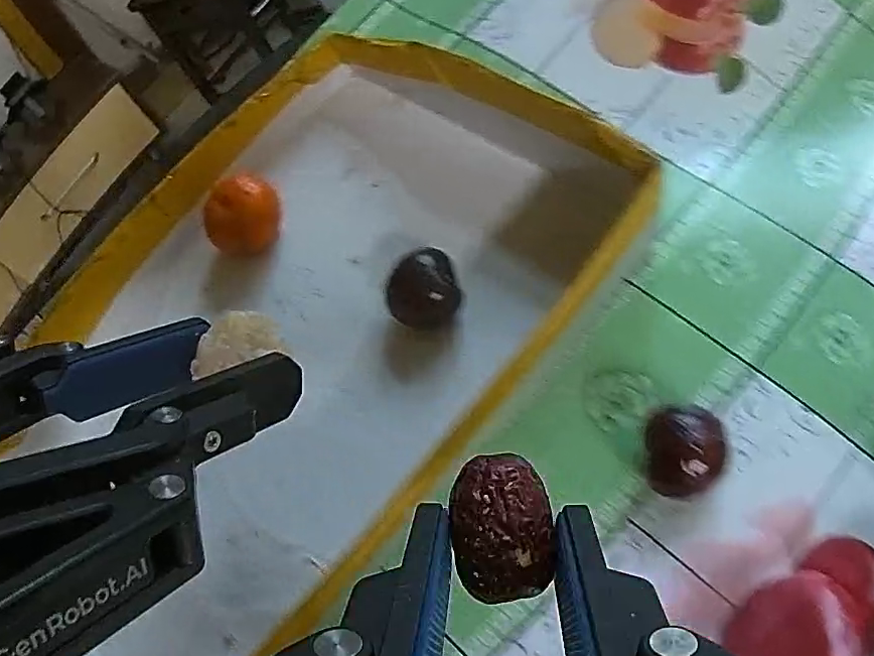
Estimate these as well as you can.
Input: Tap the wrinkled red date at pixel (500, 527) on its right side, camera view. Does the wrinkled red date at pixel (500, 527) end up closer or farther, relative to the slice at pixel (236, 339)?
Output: Closer.
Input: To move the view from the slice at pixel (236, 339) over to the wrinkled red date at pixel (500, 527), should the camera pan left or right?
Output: Right.
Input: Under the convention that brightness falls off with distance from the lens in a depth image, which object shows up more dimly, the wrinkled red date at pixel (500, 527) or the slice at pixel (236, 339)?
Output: The slice.
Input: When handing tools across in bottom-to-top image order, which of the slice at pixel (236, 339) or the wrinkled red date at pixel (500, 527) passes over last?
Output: The slice.
